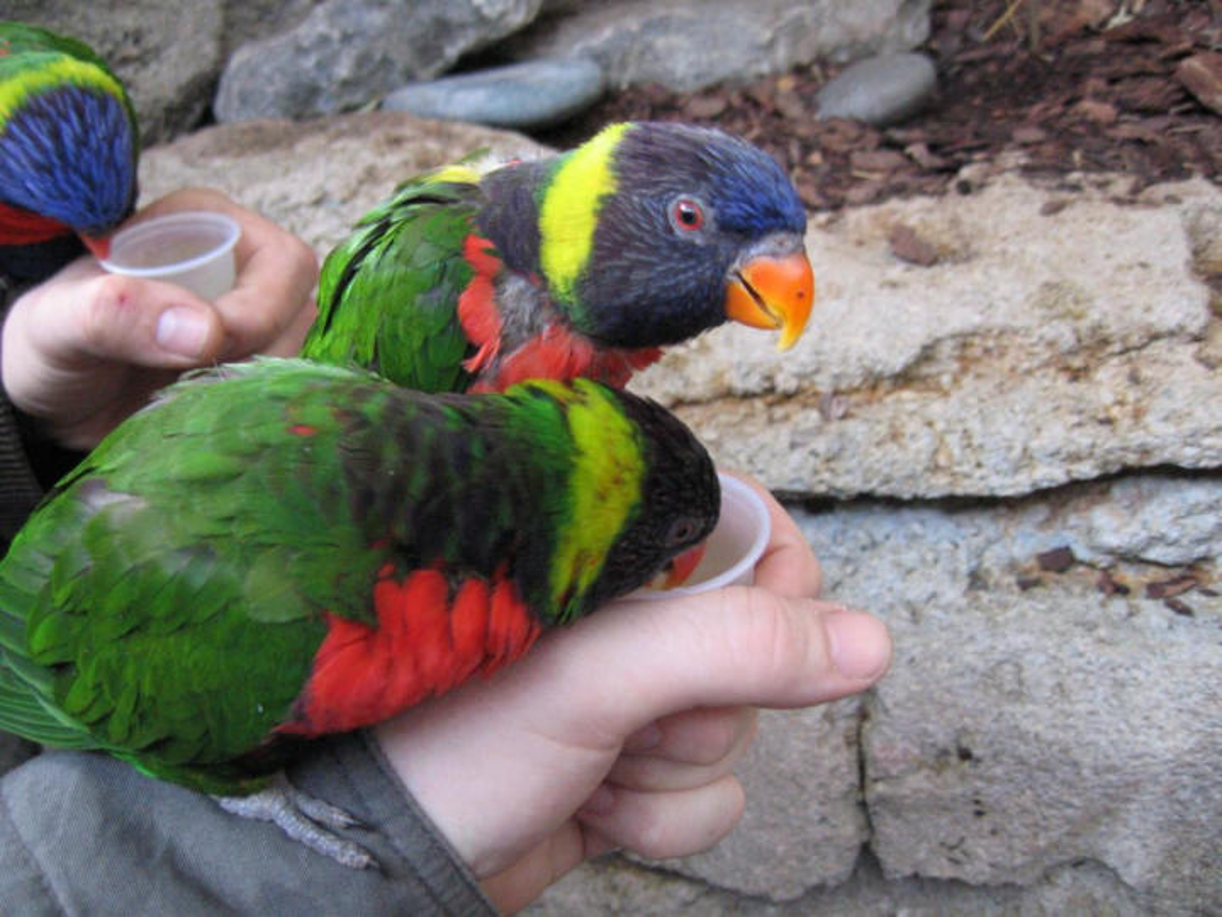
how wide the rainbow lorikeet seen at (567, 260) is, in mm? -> 68
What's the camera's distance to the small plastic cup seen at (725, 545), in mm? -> 456
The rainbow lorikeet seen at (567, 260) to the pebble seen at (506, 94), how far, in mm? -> 334
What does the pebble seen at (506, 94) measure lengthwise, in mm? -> 112
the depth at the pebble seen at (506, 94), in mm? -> 780
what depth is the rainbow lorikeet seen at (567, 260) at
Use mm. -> 471
